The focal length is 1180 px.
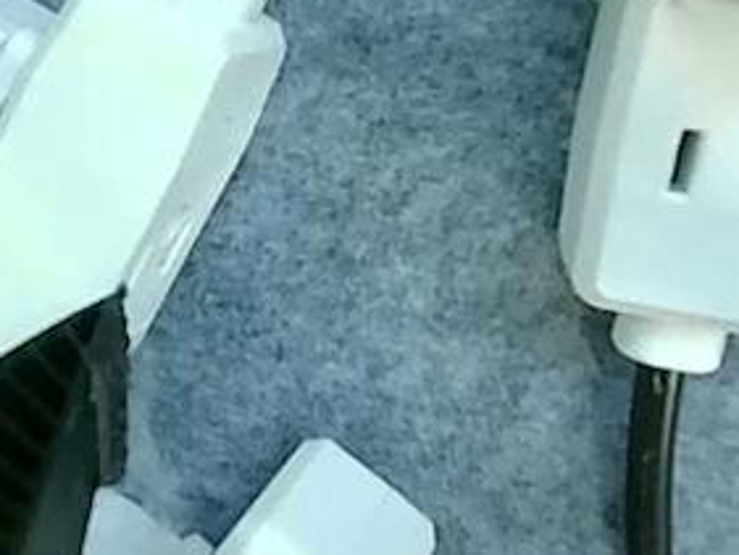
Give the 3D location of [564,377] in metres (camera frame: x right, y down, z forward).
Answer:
(0.023, 0.012, 0.153)

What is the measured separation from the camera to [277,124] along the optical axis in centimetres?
14.5

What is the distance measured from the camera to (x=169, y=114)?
0.382 feet

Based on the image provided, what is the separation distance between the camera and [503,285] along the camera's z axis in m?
0.15

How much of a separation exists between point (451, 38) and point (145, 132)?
0.137ft

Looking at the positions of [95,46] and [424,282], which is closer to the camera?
[95,46]

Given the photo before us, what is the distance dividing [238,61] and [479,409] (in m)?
0.06

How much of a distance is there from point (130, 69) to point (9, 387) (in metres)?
0.03

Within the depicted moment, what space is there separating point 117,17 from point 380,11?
37 millimetres

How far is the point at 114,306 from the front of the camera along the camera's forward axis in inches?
4.87

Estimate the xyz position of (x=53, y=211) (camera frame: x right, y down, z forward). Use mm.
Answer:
(-33, -7, 120)

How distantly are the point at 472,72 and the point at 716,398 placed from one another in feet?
0.16

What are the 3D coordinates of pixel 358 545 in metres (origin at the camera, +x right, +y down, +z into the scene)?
(-0.001, 0.030, 0.136)

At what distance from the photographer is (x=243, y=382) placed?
156mm

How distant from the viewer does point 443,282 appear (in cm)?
15.0

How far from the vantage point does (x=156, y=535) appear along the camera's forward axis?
15.3 centimetres

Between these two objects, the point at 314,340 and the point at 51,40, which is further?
the point at 314,340

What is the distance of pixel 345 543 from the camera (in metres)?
0.14

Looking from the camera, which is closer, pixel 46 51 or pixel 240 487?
pixel 46 51

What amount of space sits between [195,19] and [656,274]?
5.4cm

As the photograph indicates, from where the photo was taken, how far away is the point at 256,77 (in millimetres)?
131
